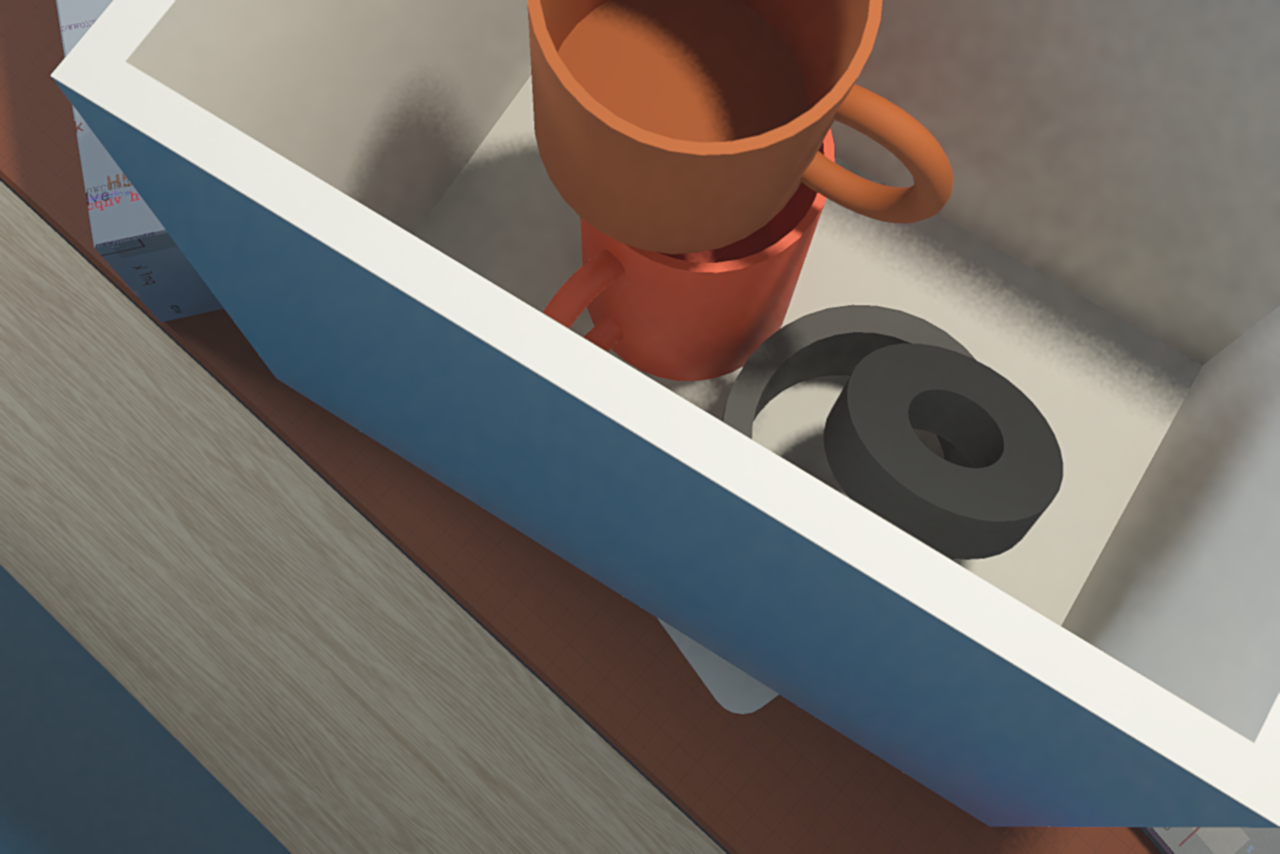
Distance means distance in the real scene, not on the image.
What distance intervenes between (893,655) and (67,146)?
1.269 feet

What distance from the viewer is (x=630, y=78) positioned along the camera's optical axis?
42.5cm

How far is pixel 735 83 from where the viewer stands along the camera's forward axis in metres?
0.427

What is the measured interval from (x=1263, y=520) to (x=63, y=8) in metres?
0.410

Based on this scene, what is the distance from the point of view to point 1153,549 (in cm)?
44.1

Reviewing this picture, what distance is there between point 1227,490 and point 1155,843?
5.93 inches

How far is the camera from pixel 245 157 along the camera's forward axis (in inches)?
12.13

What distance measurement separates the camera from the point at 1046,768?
35.1cm

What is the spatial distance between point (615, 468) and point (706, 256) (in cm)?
21.6

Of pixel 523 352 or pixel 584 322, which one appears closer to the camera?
pixel 523 352

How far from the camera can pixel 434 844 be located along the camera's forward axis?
1.265 metres

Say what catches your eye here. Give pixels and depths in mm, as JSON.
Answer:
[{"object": "mug", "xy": [714, 98], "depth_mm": 426}]

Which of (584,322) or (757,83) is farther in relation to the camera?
(584,322)

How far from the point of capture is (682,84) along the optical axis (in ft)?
1.397

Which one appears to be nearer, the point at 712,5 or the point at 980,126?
the point at 712,5

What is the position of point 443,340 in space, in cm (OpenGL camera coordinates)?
(-4.4, 1.9, -31.9)

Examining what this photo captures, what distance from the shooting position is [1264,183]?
1.377 feet

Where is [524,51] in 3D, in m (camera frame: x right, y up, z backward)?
(-0.044, 0.142, -0.536)
